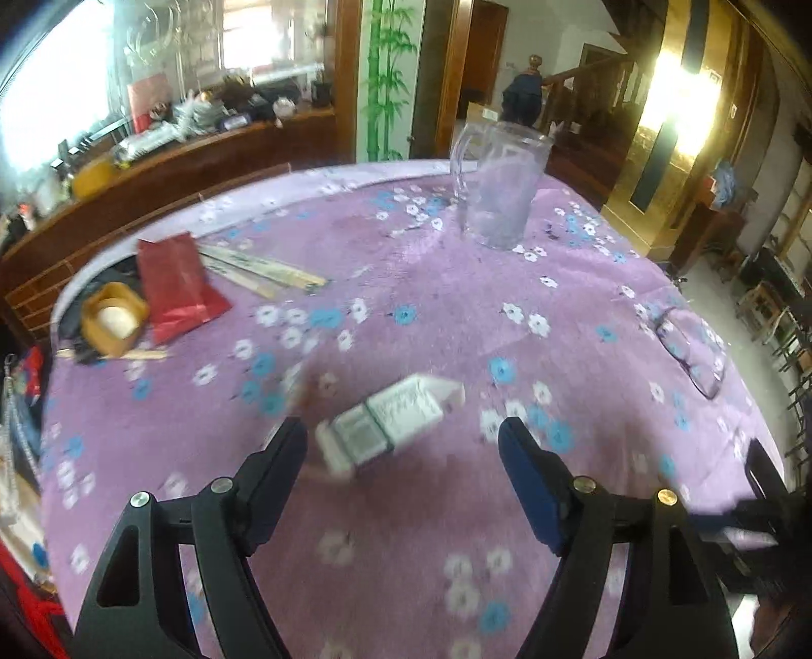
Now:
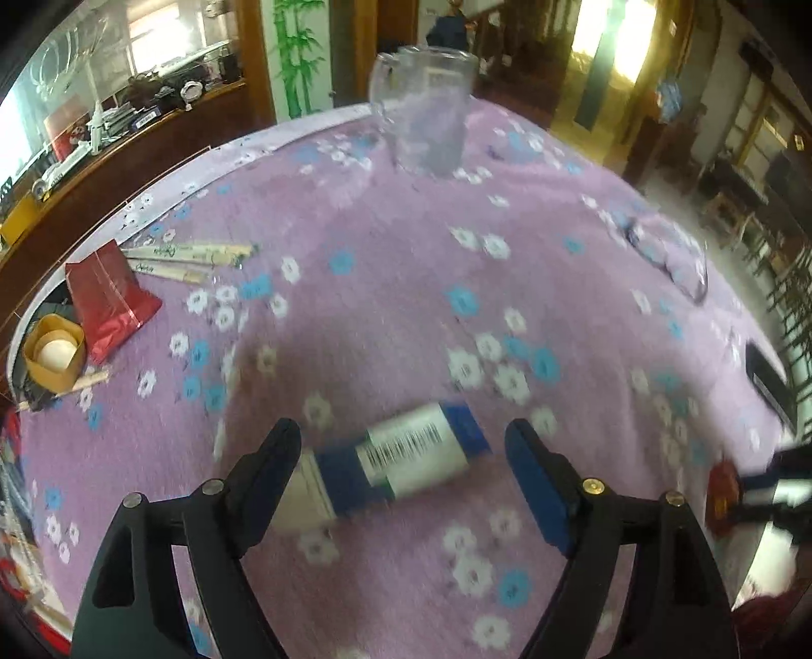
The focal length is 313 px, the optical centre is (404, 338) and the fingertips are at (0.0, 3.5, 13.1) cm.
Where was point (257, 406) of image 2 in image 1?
[310, 422]
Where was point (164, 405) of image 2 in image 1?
[218, 399]
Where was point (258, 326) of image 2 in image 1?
[322, 353]
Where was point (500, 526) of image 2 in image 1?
[494, 562]
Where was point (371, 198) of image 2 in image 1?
[437, 259]
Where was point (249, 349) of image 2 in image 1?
[312, 371]
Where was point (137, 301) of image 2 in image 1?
[208, 298]
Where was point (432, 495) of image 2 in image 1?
[444, 523]
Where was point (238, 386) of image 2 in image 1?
[297, 401]
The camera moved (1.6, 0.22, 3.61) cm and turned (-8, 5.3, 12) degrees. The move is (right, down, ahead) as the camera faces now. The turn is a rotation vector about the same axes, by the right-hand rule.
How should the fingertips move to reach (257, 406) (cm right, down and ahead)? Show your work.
Same point in image 1: (310, 422)
Lens distortion: too large to triangulate
Depth ≈ 17.7 cm
Right of the camera ≈ -9.2 cm
Down from the camera ≈ 4.3 cm
From the fingertips = (right, down, depth) - fingertips = (-9.2, 4.3, 17.7) - (0.0, 3.5, 13.1) = (-9.2, 0.8, 4.6) cm
Between the fingers? no
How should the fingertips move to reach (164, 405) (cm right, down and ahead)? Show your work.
Same point in image 1: (218, 399)
Lens distortion: too large to triangulate
Depth ≈ 17.3 cm
Right of the camera ≈ -17.3 cm
Down from the camera ≈ 4.9 cm
From the fingertips = (right, down, depth) - fingertips = (-17.3, 4.9, 17.3) - (0.0, 3.5, 13.1) = (-17.3, 1.4, 4.2) cm
Between the fingers? no
